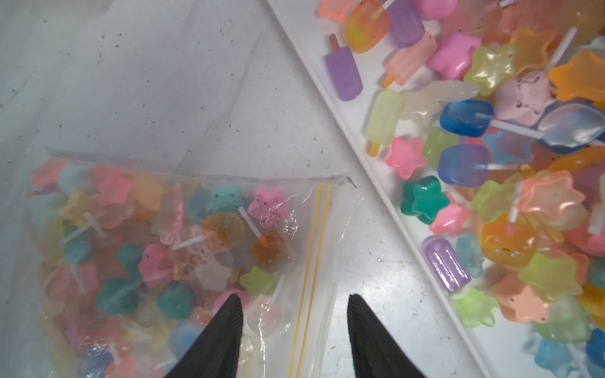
What's the forward offset of the yellow zip strip at (301, 364) from the fingertips along the tool axis?
1.2 centimetres
What's the forward offset of the white tray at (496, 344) from the fingertips along the tool axis?
0.8 centimetres
What's the forward offset of the ziploc bag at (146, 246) from the fingertips along the tool axis?
3.8 centimetres
Which direction and how far sideways to align the fingertips with the yellow zip strip at (301, 364)?
Right: 0.2 centimetres
Up or down, and how much, to bring the fingers in line with the yellow zip strip at (301, 364) in the wrist camera picture?
Down: 7.1 centimetres
The ziploc bag is to the right of the end effector, true? Answer yes or no.
No
You're looking through the wrist camera. How would you move to aim straight at the white tray?
Right: 11.4 centimetres, then down: 4.2 centimetres
